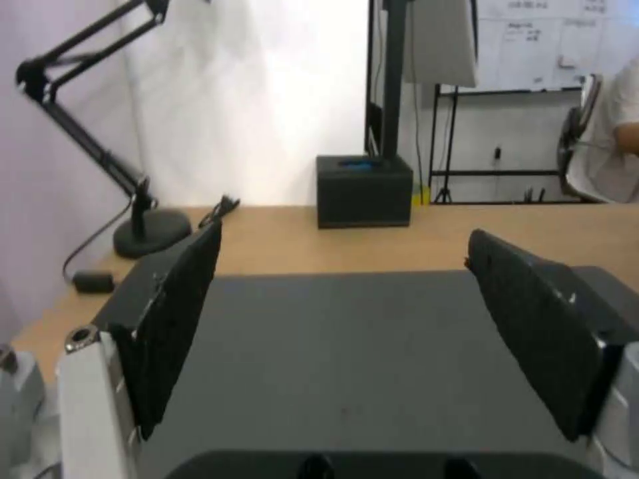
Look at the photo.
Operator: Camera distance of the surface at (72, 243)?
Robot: 83.2 centimeters
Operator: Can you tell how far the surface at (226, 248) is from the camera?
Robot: 64.3 centimeters
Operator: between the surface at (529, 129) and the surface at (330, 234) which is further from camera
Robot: the surface at (529, 129)
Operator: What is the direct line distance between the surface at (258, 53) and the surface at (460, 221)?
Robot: 53.6 centimeters
